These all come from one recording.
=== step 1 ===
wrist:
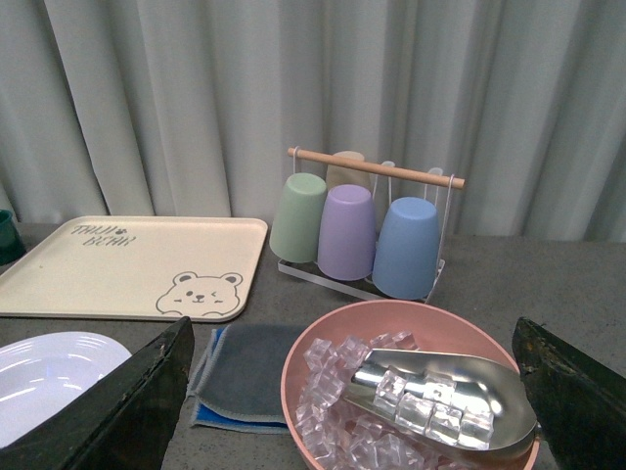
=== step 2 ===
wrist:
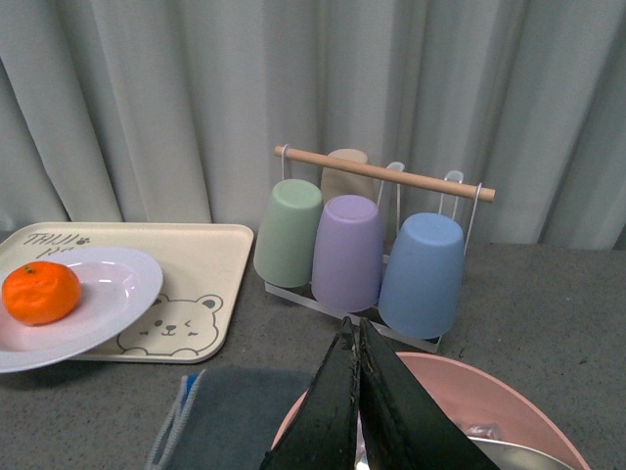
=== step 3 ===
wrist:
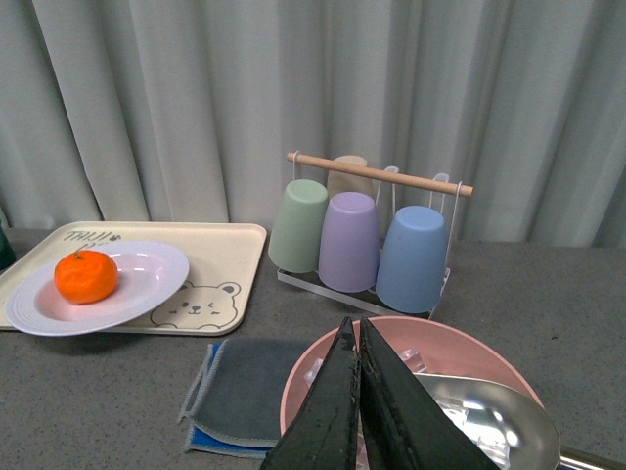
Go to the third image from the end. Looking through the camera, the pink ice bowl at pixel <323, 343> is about 365 mm away.
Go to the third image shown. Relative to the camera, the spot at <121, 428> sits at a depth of 383 mm.
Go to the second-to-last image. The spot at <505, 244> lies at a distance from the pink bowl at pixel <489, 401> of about 395 mm.
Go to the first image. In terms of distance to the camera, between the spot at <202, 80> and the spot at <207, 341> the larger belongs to the spot at <202, 80>.
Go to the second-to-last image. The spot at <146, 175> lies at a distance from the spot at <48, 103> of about 148 mm.
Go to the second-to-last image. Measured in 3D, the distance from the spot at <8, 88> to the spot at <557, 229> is 841 mm.
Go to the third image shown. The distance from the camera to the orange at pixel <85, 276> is 509 mm.
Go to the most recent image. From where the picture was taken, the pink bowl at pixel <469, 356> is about 349 mm away.
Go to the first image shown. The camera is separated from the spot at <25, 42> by 571 mm.
